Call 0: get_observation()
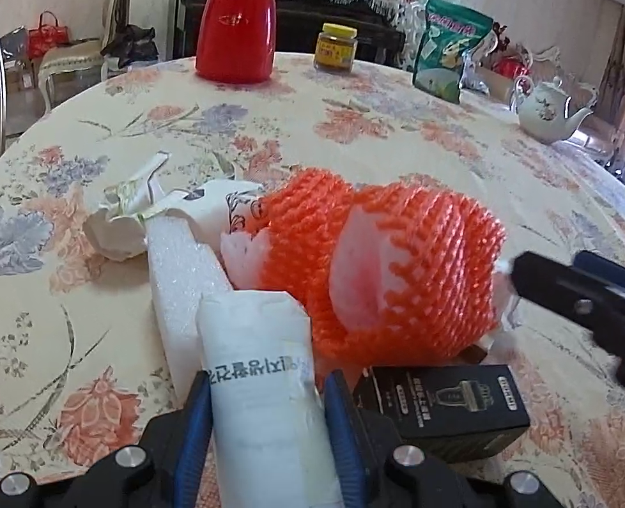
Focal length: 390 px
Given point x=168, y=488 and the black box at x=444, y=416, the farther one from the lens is the black box at x=444, y=416.
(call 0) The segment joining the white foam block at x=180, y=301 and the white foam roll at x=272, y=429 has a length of 8.4 cm.
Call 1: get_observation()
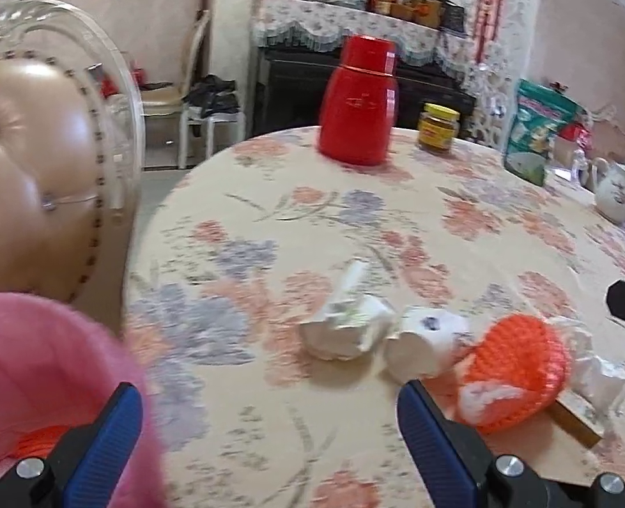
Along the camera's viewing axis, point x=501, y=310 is 39.3 cm out.
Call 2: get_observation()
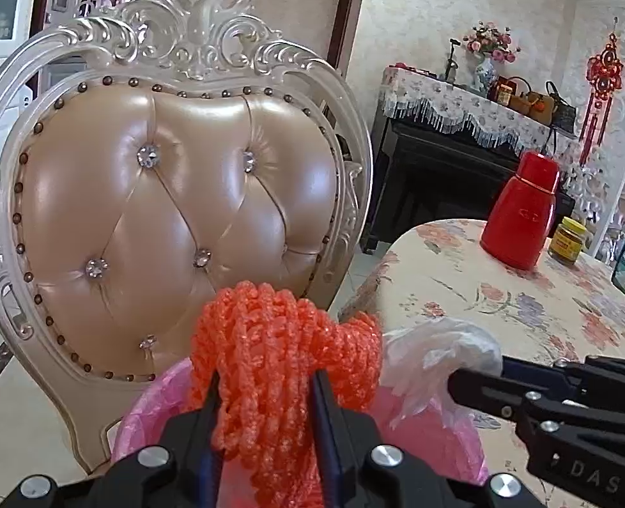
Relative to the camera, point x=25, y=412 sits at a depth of 90.4 cm.
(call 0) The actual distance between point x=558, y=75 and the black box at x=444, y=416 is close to 523.4 cm.
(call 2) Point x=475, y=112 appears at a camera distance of 238.2 cm.
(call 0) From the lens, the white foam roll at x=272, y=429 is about 9.9 cm away.
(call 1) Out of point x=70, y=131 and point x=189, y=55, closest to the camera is point x=70, y=131.
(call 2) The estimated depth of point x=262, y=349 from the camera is 11.8 cm.
